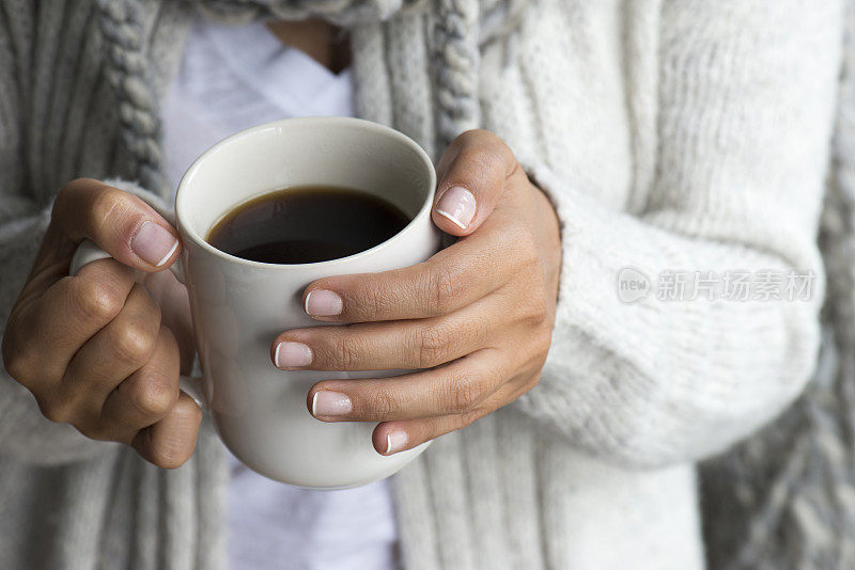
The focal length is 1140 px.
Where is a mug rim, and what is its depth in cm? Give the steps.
Pixel: (307, 121)
Endpoints: (174, 208), (433, 170)
Span in pixels = sqrt((433 - 174)**2 + (208 - 170)**2) = 262 px
Actual span ~ 8.4 cm
Distance from the camera = focal length * actual span / span in pixels = 1140 * 8.4 / 262 = 36.5 cm
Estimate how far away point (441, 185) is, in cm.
36.1
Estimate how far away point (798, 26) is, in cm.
48.2
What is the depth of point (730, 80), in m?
0.483
